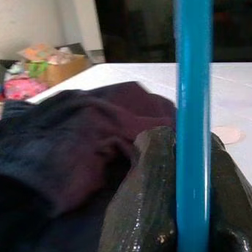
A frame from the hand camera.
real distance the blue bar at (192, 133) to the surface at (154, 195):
1.6 cm
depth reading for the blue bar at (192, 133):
5.9 cm
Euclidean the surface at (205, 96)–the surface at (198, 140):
1.0 cm
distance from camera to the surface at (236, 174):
6.9 cm
